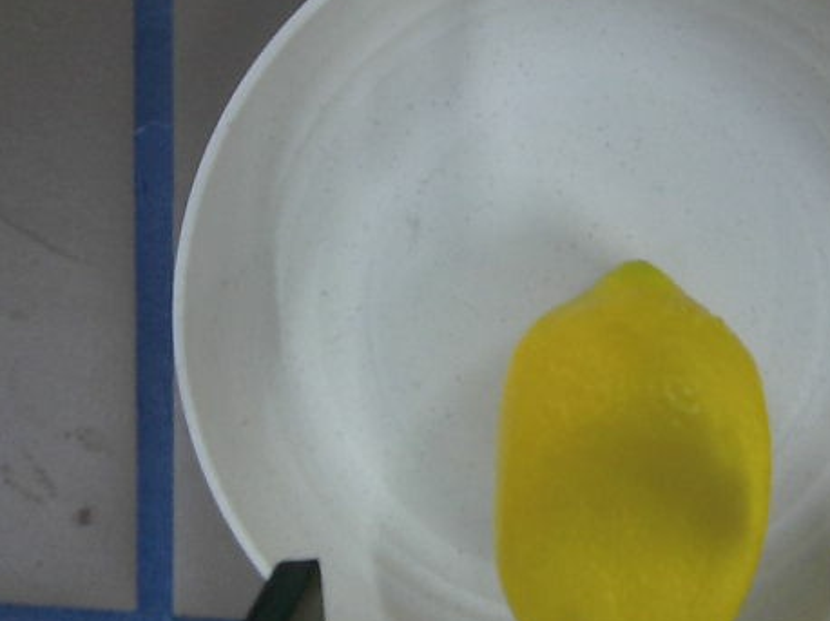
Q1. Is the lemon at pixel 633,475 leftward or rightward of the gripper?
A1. right

